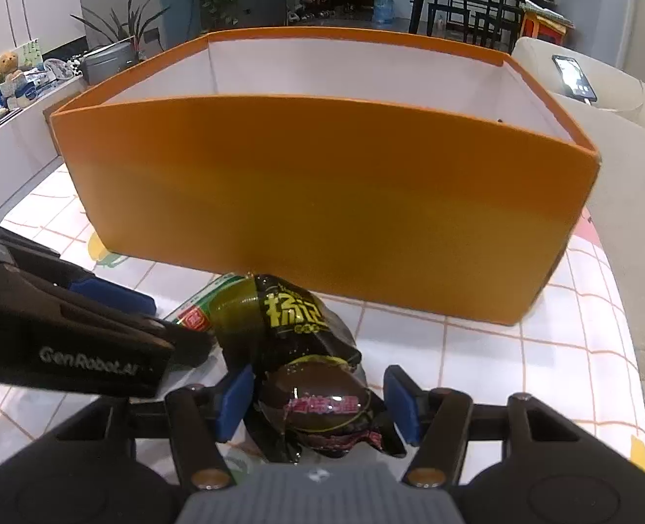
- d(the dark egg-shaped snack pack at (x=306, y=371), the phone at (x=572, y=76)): 36 inches
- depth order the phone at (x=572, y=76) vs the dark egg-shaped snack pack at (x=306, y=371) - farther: the phone
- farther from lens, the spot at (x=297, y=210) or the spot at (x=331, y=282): the spot at (x=331, y=282)
